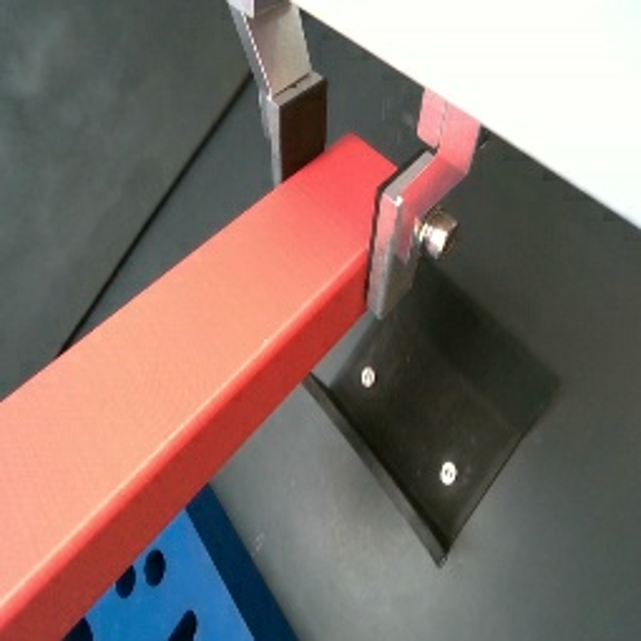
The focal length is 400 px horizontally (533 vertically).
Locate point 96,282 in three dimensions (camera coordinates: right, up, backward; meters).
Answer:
(-0.241, 0.030, -0.418)

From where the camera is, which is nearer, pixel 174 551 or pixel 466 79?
pixel 466 79

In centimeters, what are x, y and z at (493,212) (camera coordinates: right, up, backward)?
(13.5, 6.3, -30.8)

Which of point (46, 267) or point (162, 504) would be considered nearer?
point (162, 504)

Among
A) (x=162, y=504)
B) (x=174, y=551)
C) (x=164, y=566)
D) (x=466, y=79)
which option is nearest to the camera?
(x=466, y=79)

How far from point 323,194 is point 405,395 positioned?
17.0 centimetres

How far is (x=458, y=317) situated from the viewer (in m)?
0.268

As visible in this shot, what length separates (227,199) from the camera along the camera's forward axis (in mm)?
400

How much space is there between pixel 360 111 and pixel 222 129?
6.07 inches

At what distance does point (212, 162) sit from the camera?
419mm

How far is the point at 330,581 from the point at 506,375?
16.4cm

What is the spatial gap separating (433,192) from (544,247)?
214 millimetres

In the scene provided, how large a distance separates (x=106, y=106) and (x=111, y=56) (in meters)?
0.036

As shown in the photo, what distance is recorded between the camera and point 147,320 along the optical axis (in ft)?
0.394

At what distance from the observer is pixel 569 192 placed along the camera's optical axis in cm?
29.3

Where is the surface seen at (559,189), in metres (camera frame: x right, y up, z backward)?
(0.179, 0.073, -0.296)

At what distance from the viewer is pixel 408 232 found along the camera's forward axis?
0.398 feet

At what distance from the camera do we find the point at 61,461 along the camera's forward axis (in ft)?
0.320

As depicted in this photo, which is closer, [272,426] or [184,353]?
[184,353]

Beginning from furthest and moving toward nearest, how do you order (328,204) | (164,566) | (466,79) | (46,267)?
1. (46,267)
2. (164,566)
3. (328,204)
4. (466,79)

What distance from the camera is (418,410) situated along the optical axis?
0.284 meters

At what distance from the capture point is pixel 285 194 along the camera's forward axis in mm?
151

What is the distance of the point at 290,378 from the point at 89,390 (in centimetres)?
5.9
